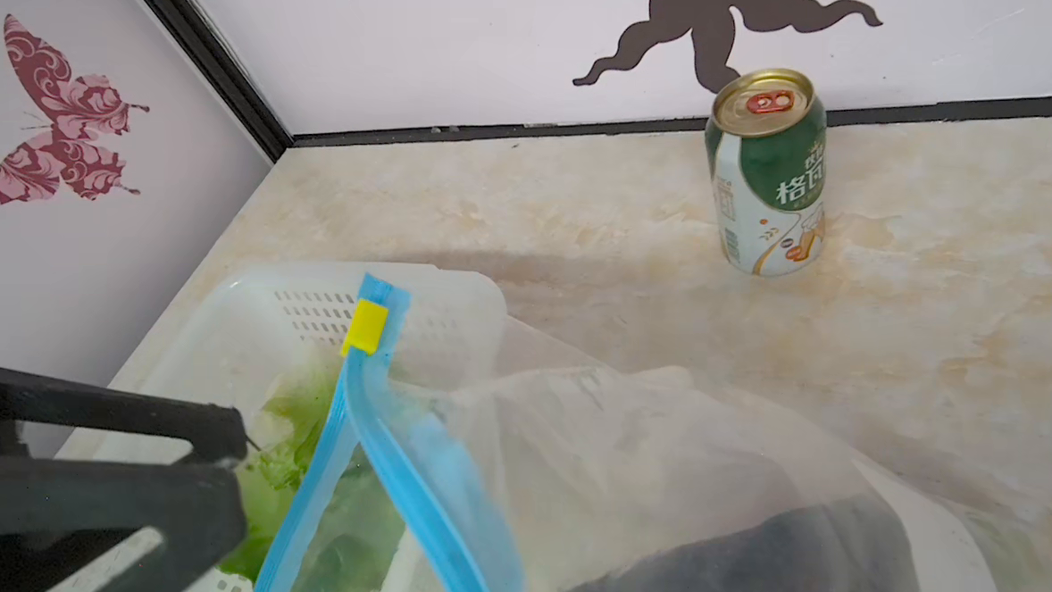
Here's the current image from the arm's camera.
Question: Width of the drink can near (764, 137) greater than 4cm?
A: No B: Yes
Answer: B: Yes

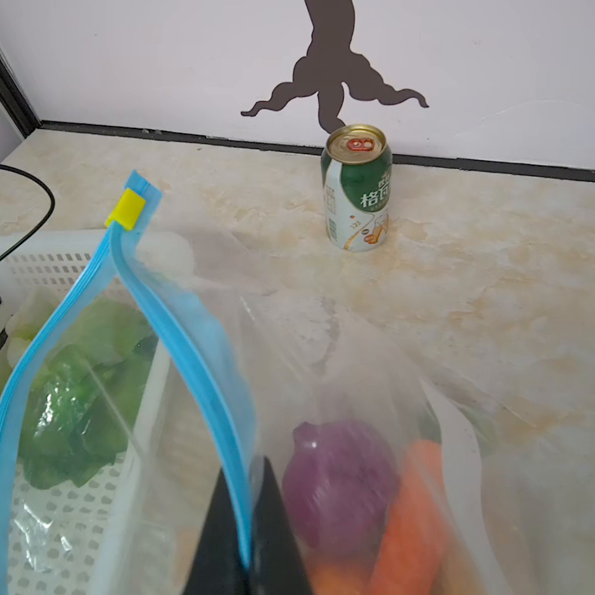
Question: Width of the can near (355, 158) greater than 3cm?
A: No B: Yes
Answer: B: Yes

